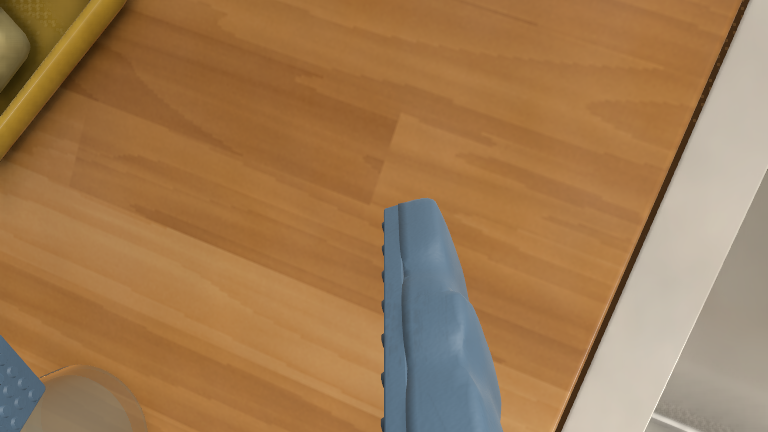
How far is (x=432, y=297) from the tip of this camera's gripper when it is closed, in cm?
3.8

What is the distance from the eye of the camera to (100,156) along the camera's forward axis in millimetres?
277

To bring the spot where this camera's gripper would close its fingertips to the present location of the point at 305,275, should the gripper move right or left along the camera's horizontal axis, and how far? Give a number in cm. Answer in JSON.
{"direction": "left", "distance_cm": 3.6}

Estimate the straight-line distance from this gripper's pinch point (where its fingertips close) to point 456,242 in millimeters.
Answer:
113

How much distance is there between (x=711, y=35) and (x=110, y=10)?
23.0cm

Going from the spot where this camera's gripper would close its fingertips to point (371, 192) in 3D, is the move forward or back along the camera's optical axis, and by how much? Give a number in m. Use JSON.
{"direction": "forward", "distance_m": 0.115}

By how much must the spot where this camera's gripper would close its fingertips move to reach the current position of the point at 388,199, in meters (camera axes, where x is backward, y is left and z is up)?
(-0.114, 0.001, 0.014)

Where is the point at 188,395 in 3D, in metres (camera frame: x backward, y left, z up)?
(-0.283, 0.088, -0.081)

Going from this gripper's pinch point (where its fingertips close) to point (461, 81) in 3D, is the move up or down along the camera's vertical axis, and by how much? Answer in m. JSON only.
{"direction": "up", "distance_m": 0.058}

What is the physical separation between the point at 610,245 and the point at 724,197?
0.042m

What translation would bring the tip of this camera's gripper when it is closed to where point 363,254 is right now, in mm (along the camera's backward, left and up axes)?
(-119, 11, -8)

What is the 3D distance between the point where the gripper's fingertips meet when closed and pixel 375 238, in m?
0.118

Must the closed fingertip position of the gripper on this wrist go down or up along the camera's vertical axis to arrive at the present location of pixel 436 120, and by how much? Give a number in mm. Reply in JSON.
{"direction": "up", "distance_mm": 44}

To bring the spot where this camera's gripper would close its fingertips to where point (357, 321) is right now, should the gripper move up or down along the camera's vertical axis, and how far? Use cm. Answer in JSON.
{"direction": "down", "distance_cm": 3.7}

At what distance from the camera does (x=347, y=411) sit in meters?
0.267

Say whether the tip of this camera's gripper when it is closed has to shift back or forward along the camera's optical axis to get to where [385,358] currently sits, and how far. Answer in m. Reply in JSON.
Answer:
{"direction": "back", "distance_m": 0.044}

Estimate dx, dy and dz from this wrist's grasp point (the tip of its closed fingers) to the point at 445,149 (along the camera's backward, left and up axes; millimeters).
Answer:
(-106, -21, 33)

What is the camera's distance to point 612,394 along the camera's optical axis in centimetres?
24.2

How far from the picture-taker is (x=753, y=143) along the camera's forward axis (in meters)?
0.220

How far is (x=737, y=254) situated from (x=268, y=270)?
1.121ft
